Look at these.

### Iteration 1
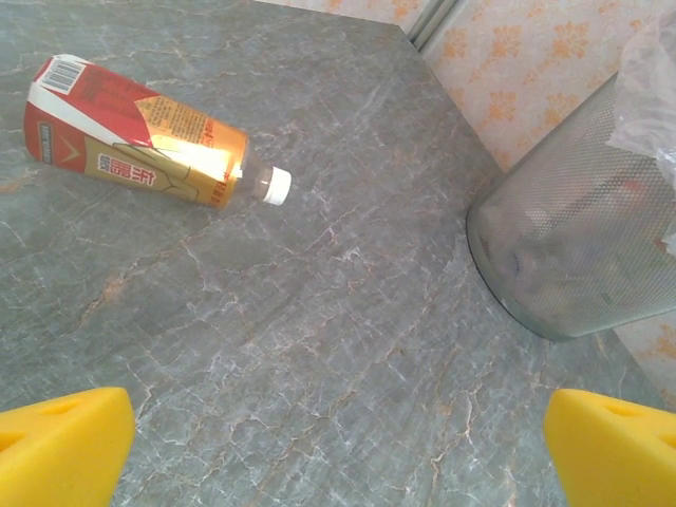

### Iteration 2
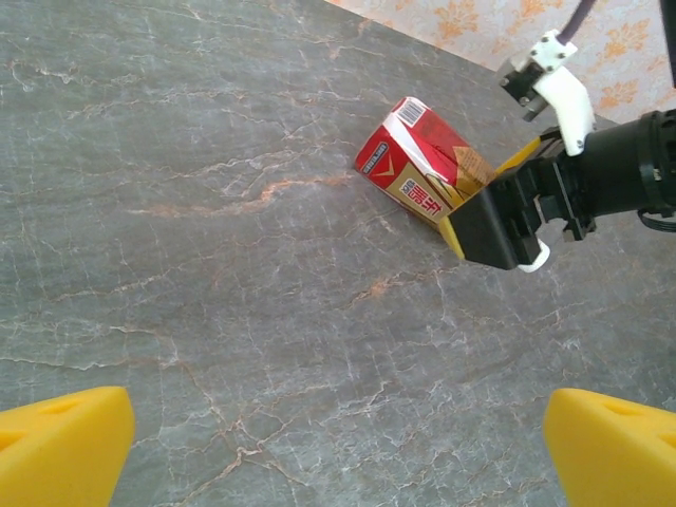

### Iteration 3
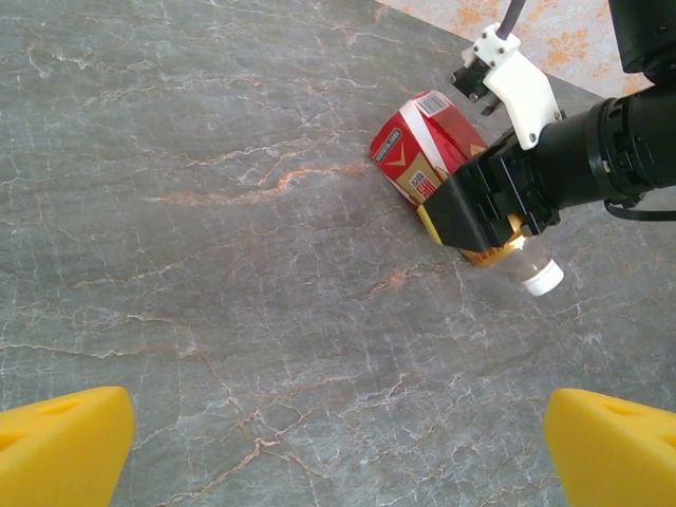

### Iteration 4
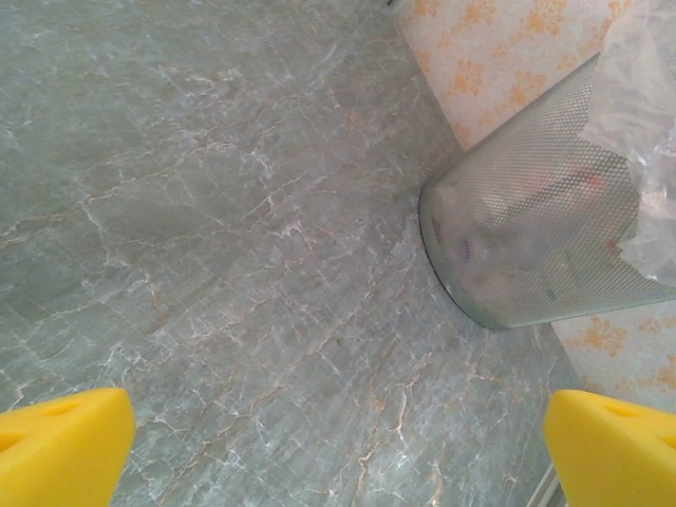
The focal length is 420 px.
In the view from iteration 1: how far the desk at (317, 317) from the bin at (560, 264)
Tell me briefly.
Approximately 10.0 inches.
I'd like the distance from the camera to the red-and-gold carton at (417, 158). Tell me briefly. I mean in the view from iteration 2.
Maybe 12.7 inches.
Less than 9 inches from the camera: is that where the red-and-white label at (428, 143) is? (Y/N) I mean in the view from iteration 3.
N.
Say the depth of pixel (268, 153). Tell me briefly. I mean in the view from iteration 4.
14.6 inches from the camera.
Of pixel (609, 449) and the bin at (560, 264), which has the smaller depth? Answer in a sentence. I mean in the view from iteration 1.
Pixel (609, 449) is closest.
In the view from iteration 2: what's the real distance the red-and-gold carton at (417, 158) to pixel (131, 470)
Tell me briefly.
Roughly 10.8 inches in a straight line.
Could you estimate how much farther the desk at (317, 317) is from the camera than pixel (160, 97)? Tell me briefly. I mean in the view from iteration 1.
by 2.0 inches
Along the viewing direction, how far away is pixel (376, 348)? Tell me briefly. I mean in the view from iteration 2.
About 11.9 inches.
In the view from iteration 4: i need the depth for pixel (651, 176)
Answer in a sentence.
It's about 10.6 inches away.
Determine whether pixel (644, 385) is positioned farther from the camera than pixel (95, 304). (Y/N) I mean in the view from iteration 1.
Y.
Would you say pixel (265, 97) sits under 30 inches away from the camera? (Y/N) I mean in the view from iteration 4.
Y.
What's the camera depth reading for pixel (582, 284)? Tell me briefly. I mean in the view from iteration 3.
15.9 inches, roughly.
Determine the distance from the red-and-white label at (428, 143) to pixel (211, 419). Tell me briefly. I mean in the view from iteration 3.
9.4 inches
